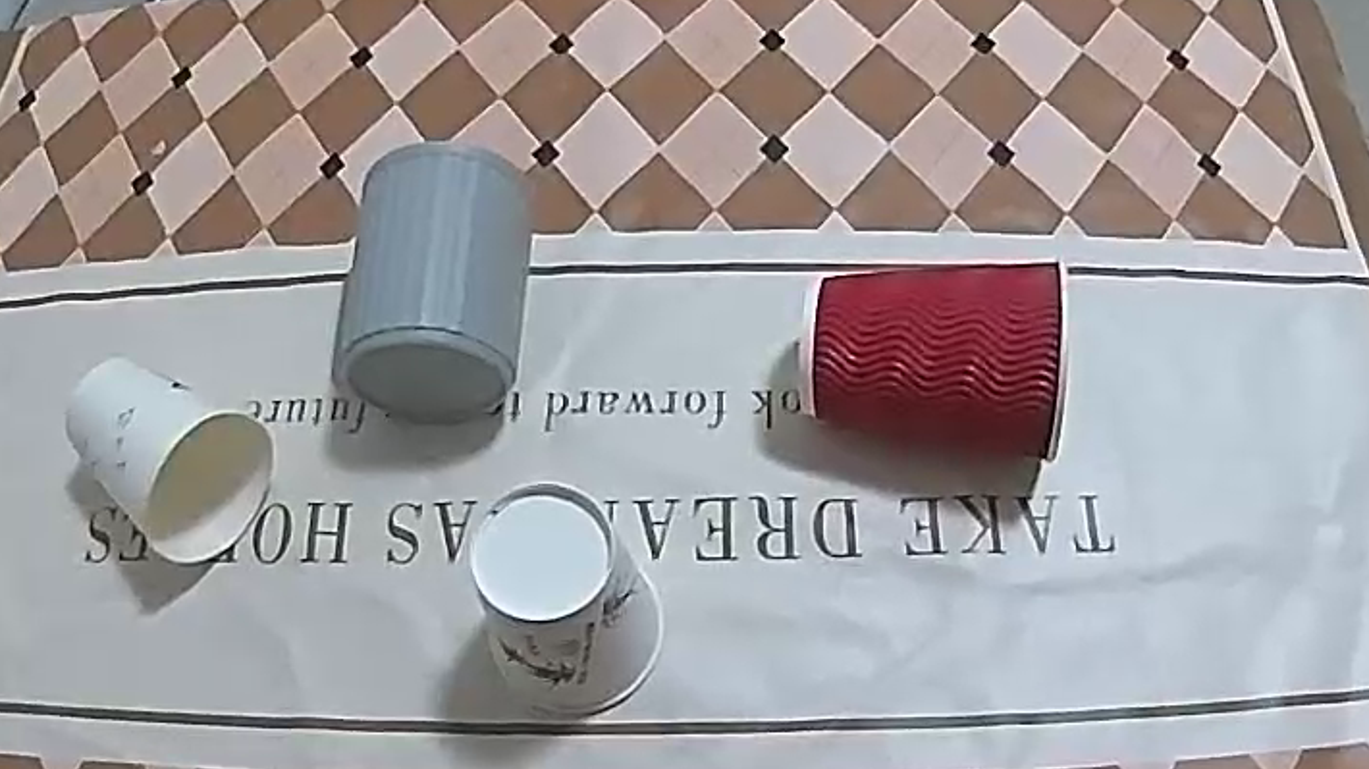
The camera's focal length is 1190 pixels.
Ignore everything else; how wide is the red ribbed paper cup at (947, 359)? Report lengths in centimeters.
~7.4 centimeters.

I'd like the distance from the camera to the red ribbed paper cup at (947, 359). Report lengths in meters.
~0.476 meters.

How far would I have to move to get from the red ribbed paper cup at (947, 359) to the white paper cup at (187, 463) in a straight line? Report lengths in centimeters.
~32.6 centimeters.

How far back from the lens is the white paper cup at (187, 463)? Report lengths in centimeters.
~45.7 centimeters.

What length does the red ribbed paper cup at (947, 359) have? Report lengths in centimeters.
~10.6 centimeters.

